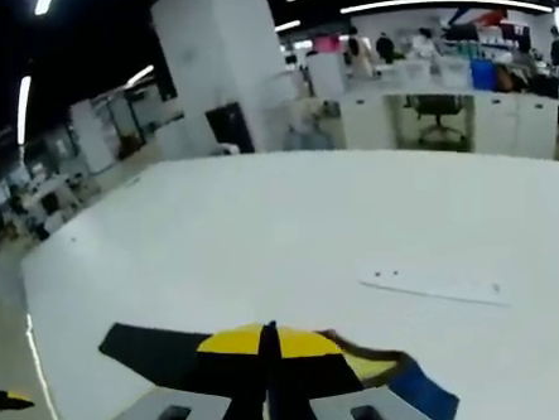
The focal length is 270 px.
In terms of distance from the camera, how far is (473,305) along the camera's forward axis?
328 mm

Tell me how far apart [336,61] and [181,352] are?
7.716 feet

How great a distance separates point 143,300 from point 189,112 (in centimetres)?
305.0

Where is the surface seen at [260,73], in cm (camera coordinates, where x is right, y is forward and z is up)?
(-20.6, 277.0, 155.2)

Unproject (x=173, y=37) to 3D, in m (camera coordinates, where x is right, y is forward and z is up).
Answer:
(-1.264, 2.569, 2.101)

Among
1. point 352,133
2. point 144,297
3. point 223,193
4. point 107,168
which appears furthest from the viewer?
point 107,168

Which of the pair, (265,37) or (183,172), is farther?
(265,37)

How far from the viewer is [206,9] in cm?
219.2

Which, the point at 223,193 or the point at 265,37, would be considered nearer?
the point at 223,193

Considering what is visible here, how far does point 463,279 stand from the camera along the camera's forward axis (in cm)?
37.8

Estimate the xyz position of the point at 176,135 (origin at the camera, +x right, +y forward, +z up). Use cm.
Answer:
(-91.7, 219.7, 66.5)

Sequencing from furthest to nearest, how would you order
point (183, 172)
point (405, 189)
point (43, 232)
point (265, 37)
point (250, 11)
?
point (43, 232)
point (265, 37)
point (250, 11)
point (183, 172)
point (405, 189)

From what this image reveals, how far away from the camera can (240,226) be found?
734mm

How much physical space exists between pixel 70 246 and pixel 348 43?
4.720m

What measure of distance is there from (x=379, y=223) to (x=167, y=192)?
94.7 cm

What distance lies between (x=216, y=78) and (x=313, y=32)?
534.5cm

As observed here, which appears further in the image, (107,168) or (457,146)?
(107,168)

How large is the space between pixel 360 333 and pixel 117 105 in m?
7.783

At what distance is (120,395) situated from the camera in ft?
1.081

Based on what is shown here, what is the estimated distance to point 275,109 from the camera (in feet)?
9.784

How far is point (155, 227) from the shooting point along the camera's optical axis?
2.847ft

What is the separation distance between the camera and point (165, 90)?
3100mm

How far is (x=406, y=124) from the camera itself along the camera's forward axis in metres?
2.903
